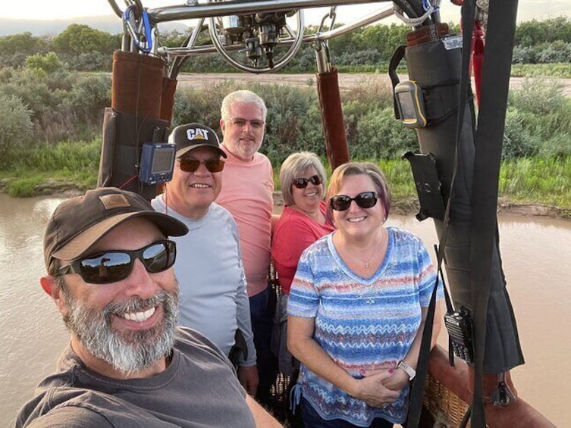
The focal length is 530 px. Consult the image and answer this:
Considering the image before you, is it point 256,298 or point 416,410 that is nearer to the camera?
point 416,410

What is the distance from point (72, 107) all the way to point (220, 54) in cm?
1241

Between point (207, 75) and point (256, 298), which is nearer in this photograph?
point (256, 298)

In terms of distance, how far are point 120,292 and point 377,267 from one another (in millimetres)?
843

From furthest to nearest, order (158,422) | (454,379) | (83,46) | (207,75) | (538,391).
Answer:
(83,46), (207,75), (538,391), (454,379), (158,422)

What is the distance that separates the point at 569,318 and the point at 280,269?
2917 millimetres

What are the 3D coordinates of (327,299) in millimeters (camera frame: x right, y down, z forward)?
(129, 265, 1628)

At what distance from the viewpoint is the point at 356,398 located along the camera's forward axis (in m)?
1.63

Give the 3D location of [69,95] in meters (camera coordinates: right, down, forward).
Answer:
(-5.47, -3.01, 13.19)

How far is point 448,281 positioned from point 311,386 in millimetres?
775

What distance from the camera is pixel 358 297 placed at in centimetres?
160

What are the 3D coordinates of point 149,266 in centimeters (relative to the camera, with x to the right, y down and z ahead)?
(-29, 11, 111)

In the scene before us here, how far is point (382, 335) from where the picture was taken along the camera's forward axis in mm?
1613

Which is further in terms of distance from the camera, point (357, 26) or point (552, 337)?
point (552, 337)

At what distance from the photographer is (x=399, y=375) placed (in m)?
1.61

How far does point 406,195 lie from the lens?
6.60m

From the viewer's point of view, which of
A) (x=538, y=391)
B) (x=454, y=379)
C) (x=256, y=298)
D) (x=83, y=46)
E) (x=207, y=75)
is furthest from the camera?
(x=83, y=46)

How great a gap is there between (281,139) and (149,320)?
355 inches

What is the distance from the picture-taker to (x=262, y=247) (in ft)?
7.50

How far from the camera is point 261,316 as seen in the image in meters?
2.25

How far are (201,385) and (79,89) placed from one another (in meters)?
13.2

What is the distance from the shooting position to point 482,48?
1056 mm

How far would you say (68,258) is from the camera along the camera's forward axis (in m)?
1.02
